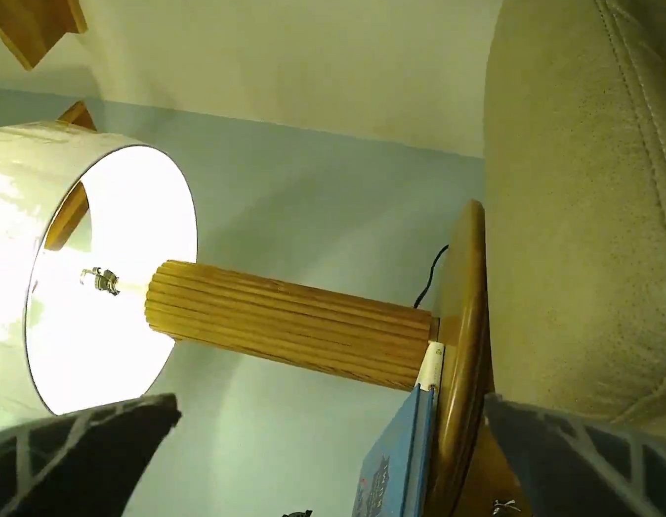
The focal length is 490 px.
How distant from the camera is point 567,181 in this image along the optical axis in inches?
7.75

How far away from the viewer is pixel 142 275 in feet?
2.52

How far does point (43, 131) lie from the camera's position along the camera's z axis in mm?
674

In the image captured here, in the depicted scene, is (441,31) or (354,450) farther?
(441,31)

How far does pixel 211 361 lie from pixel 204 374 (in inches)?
1.26

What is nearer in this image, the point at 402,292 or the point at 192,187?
the point at 402,292

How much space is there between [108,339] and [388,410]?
59.5cm

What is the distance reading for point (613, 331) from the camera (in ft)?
0.51

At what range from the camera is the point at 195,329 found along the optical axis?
69.5 centimetres

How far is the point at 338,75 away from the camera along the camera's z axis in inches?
51.49

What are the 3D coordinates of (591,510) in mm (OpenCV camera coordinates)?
(42, 41, 72)

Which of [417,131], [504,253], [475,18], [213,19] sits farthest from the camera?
[417,131]

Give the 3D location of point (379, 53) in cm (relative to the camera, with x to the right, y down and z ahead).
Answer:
(11.9, -52.8, 122.4)

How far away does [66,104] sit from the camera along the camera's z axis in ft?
5.28

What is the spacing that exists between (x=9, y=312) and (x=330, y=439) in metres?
0.65

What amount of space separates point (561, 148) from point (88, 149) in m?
0.62

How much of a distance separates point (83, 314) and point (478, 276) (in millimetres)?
842

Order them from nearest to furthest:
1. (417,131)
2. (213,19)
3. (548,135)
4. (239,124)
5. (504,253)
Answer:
(548,135), (504,253), (213,19), (417,131), (239,124)

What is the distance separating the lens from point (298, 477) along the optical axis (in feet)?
3.01

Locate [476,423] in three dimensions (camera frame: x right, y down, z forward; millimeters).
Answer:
(136, 155, 443)

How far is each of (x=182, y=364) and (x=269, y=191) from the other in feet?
1.78

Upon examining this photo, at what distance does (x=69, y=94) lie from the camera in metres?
1.63

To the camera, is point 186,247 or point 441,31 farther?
point 441,31
